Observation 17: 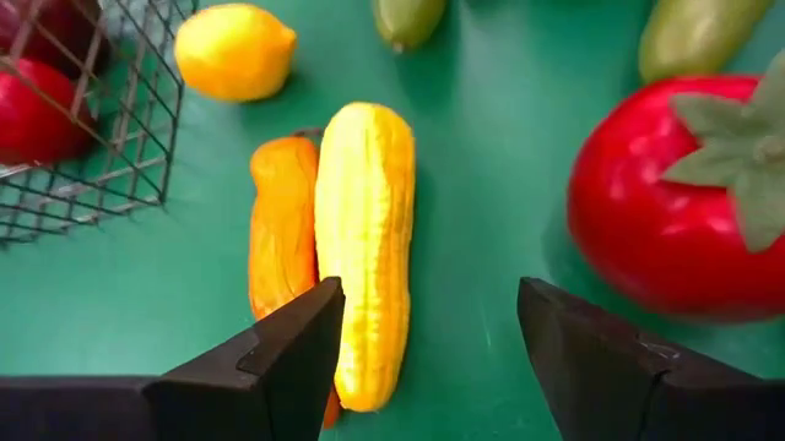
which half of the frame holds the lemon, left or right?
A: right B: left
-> B
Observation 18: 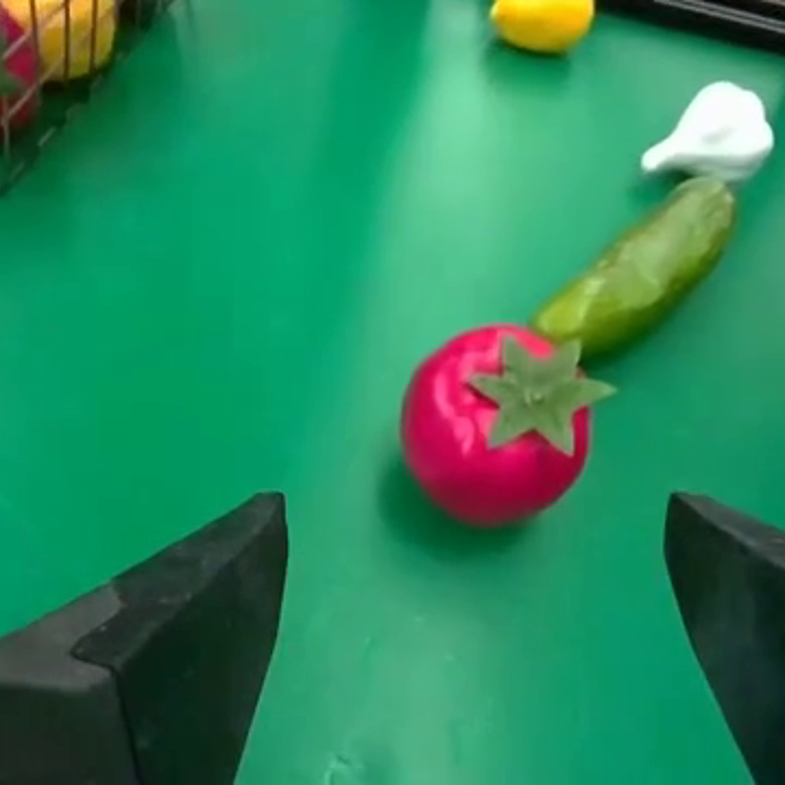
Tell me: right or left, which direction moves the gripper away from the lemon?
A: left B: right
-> B
